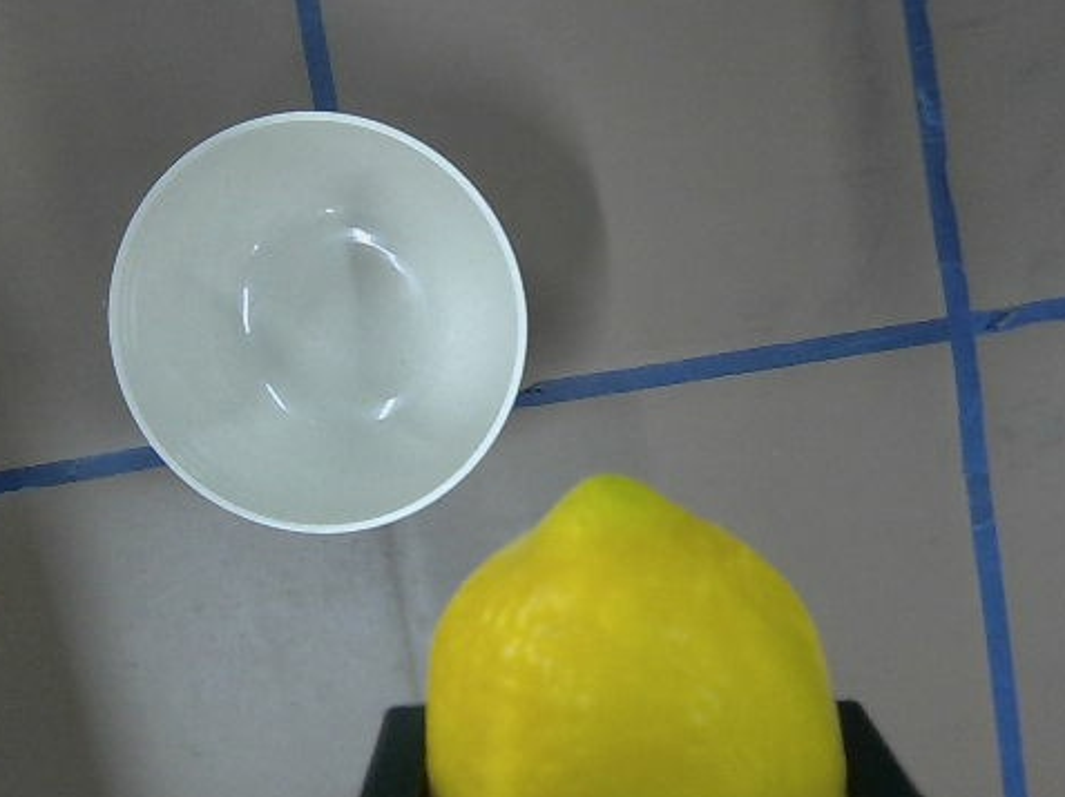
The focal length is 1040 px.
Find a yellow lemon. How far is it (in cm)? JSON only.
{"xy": [637, 742], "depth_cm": 12.6}
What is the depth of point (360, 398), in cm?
44.7
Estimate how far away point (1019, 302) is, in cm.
42.8
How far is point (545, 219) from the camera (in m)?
0.435
